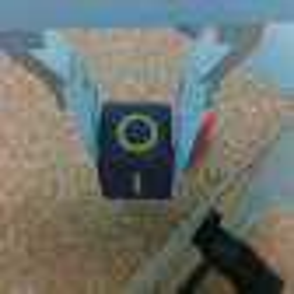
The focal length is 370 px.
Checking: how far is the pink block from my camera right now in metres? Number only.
0.244
